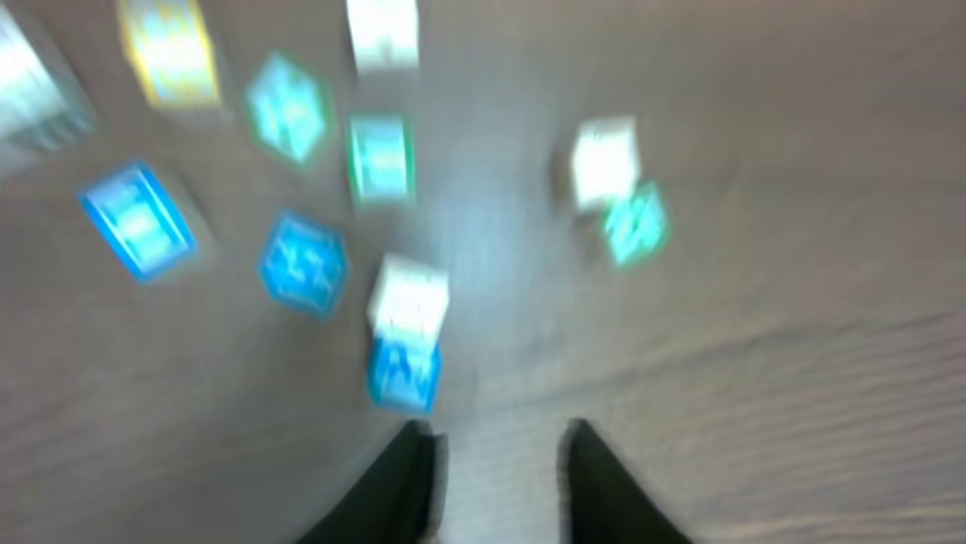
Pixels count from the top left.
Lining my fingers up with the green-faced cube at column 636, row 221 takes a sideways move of 84 mm to the right.
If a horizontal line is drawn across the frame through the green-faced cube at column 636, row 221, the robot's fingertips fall below it.
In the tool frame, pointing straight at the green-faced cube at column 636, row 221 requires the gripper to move down.
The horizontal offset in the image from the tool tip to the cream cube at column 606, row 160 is 68 mm to the right.
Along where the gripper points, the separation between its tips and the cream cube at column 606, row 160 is 199 mm.
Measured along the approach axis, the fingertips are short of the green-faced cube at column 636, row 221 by 183 mm.
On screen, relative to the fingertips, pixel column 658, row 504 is lower.
